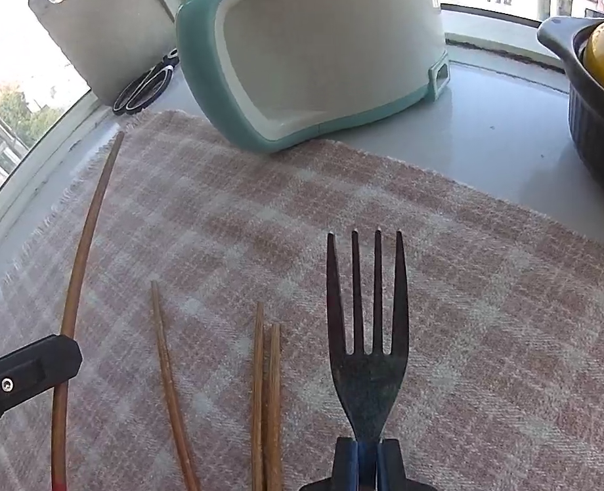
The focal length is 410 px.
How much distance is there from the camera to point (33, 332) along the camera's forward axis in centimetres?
29.8

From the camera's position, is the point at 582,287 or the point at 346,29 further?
the point at 346,29

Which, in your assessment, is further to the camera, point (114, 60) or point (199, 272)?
point (114, 60)

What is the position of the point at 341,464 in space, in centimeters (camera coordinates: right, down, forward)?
(0.9, 5.6, 9.3)

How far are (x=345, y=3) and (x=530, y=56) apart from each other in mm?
183

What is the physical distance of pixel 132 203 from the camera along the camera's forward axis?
0.334m

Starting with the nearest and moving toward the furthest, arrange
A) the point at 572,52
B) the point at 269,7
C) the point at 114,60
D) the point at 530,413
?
the point at 530,413
the point at 572,52
the point at 269,7
the point at 114,60

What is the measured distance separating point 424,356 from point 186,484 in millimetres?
138

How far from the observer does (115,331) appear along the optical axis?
255 millimetres

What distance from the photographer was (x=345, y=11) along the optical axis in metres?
0.216

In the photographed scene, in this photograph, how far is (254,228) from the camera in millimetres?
259

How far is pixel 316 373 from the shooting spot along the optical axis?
18.9 cm

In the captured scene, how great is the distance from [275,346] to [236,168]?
0.157 meters

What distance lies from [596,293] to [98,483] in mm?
303

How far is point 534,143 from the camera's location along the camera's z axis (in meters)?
0.237

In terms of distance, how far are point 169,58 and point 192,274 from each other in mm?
397

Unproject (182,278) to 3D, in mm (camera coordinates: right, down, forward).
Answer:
(-79, 19, 258)

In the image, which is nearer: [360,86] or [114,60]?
[360,86]

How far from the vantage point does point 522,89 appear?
0.274 m

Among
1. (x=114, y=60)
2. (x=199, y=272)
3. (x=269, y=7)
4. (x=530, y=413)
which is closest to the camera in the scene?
(x=530, y=413)

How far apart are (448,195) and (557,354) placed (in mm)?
111

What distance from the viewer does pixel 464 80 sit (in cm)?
29.8

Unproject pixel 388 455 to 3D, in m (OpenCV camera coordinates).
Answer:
(0.022, 0.056, 0.096)
